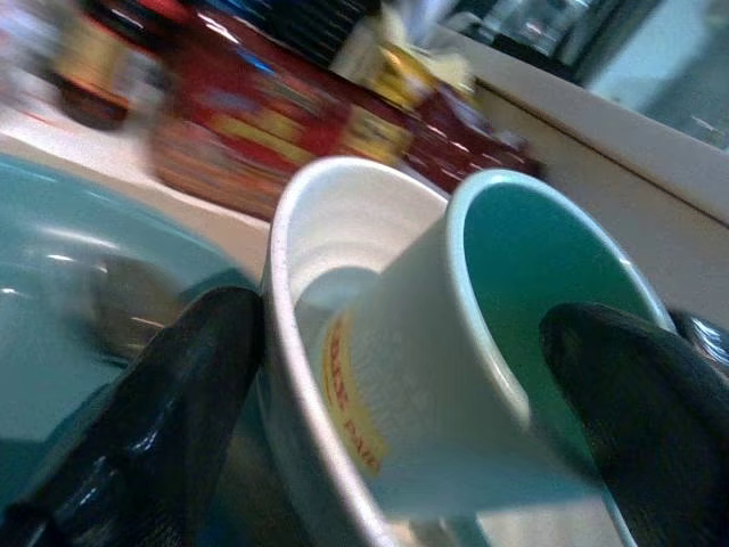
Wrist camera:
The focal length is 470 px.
Q1. Camera-to-point column 319, row 251 range? I need it in centimetres. Round it. Answer in JSON.
A1. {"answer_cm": 15}

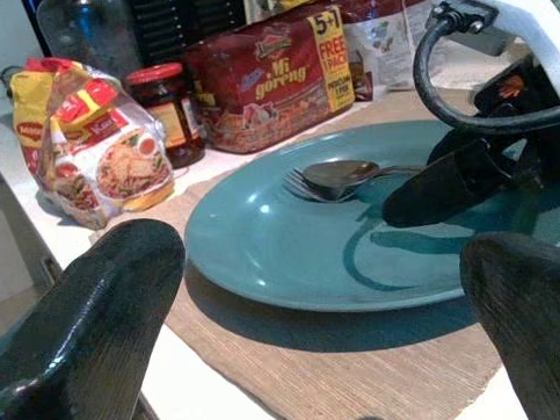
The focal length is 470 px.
Q2. Camera-to-point column 234, row 11 range? I need it in centimetres. Round it. Answer in JSON.
A2. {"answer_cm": 69}

